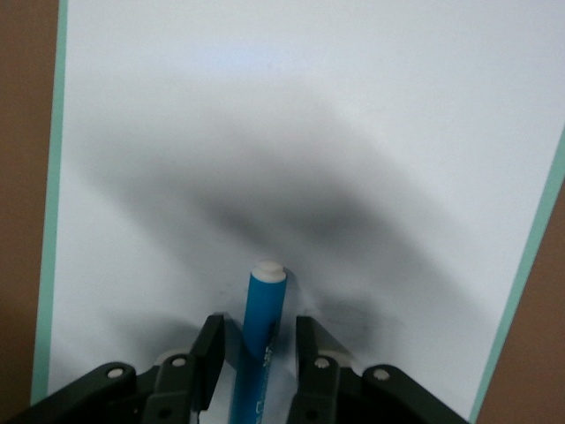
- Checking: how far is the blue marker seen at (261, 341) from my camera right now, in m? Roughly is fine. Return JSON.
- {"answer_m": 0.15}
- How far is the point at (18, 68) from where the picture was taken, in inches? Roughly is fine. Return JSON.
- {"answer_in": 6}
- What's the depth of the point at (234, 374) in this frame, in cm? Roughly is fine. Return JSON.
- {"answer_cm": 16}
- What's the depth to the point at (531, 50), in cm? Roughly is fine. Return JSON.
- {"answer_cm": 13}
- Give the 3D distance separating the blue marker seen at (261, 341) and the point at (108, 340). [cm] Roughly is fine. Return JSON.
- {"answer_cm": 8}
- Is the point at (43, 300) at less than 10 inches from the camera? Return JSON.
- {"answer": true}
